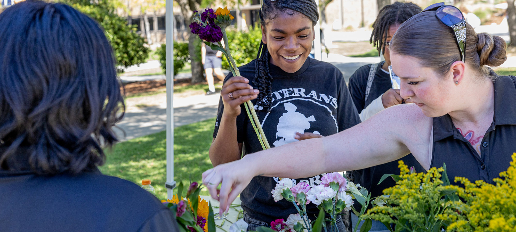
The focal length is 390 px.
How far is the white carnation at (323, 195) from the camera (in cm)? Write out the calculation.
Opposite edges: (308, 199), (331, 187)
True size ≈ 7.6 cm
Size in pixels = √((331 - 308)² + (199 - 187)²) = 26 px
Distance = focal length × true size / size in pixels = 390 × 7.6 / 26 = 114.0 cm
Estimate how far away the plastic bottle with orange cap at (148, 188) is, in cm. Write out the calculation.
Opposite edges: (142, 179), (154, 194)
True size ≈ 9.2 cm
Size in pixels = √((154 - 142)² + (194 - 179)²) = 19 px
Distance = focal length × true size / size in pixels = 390 × 9.2 / 19 = 188.8 cm
